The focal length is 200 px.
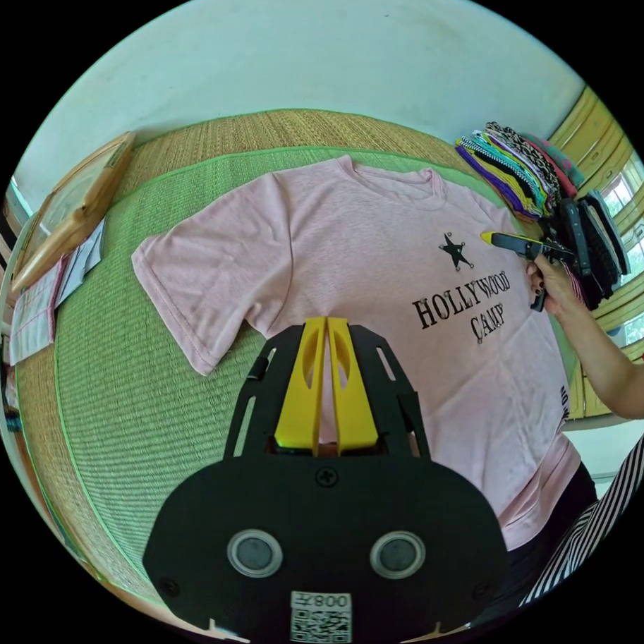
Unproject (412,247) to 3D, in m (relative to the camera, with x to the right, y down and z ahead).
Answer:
(0.140, -0.117, 0.277)

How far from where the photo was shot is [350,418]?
0.222 feet

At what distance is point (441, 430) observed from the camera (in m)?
0.20

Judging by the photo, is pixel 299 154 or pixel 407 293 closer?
pixel 407 293

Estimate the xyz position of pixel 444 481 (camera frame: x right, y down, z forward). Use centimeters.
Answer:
(3.6, 4.7, 4.0)

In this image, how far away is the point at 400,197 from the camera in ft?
1.02

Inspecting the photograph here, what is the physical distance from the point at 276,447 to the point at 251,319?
0.15 m

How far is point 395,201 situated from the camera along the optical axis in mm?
303

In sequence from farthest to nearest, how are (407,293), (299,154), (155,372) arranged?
(299,154)
(407,293)
(155,372)

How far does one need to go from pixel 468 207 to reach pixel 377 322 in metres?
0.43

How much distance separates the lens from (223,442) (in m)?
0.17

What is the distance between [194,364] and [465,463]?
366mm

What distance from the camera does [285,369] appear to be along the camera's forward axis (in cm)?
8.7

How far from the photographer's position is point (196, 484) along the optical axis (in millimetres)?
40

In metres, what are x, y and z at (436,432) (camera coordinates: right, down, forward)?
(0.143, 0.137, 0.200)

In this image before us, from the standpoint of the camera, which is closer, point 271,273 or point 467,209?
point 271,273

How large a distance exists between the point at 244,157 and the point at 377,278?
34.1 cm

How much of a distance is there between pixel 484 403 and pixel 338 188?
0.41m

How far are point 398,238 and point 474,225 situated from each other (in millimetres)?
260

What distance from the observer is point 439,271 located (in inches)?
10.76

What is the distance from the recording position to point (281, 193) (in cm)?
25.7

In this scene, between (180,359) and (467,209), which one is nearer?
(180,359)

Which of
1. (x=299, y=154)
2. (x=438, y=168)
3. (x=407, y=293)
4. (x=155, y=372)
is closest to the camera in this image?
(x=155, y=372)
